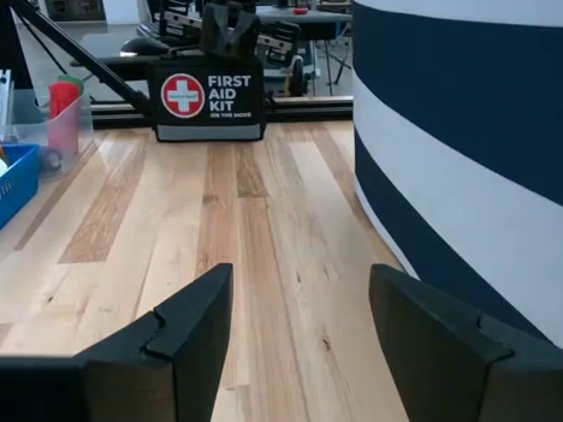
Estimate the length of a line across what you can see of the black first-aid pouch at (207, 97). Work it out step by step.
Real size ≈ 17.5 cm
Edges: (151, 99), (264, 97)
Size in pixels = √((264 − 151)² + (99 − 97)²) = 113 px
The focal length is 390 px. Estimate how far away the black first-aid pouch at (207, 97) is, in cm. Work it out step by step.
Depth = focal length × real size ÷ size in pixels = 390 × 17.5 ÷ 113 = 60.4 cm
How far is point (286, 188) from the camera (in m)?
0.503
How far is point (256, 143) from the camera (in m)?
0.638
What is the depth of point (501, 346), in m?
0.061
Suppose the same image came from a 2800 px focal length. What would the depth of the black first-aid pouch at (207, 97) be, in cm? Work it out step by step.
Depth = focal length × real size ÷ size in pixels = 2800 × 17.5 ÷ 113 = 433.6 cm
